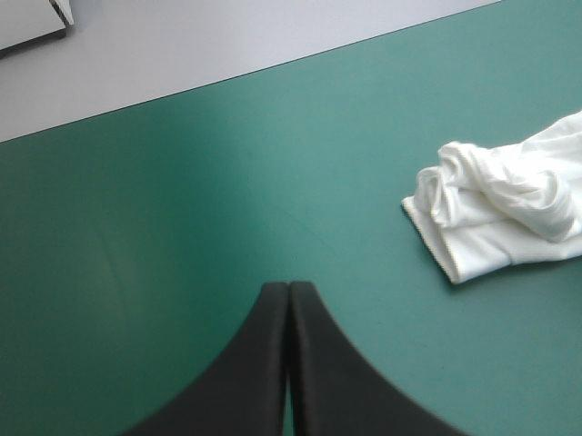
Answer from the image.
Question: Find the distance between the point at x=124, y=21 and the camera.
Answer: 206.3 centimeters.

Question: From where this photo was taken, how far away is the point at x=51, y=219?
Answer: 56.3 centimeters.

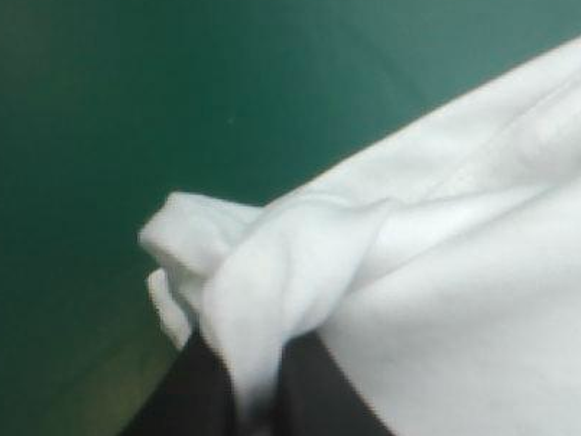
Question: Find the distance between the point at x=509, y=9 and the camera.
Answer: 16.4 centimeters.

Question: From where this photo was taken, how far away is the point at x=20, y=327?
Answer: 18.7 centimeters.

